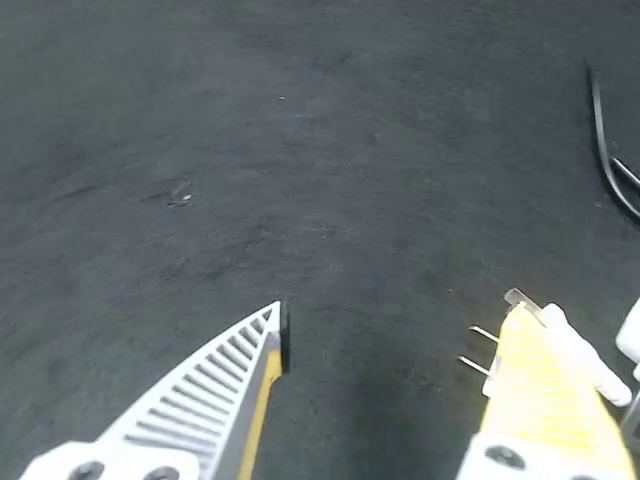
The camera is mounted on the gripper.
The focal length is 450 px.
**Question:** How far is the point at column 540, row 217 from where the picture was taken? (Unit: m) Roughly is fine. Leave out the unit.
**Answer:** 0.19

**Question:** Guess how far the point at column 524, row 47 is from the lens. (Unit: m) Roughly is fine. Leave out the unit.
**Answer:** 0.22

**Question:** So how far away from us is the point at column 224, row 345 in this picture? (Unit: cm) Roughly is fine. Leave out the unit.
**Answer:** 11

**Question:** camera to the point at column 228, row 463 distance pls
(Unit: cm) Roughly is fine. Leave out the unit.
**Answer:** 8

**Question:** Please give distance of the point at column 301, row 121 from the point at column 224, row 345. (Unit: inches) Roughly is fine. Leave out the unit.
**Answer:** 5

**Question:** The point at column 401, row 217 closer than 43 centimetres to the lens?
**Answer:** Yes.

